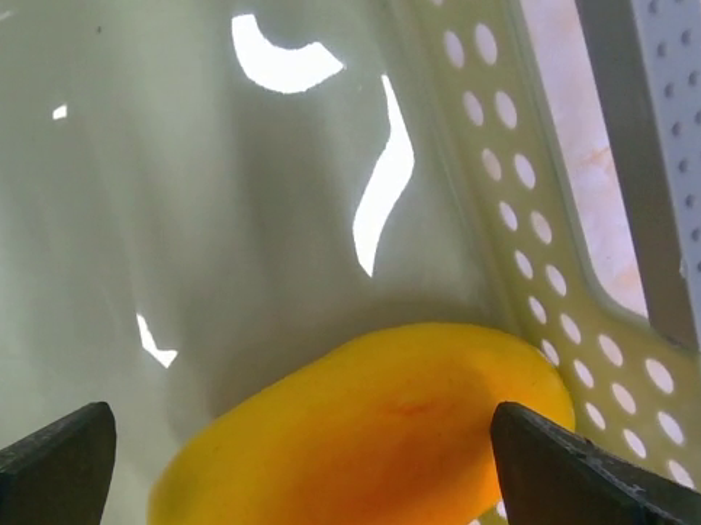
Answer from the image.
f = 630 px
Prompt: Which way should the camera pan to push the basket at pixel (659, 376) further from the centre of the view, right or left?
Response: left

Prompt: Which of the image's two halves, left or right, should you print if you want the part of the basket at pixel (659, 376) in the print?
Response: right

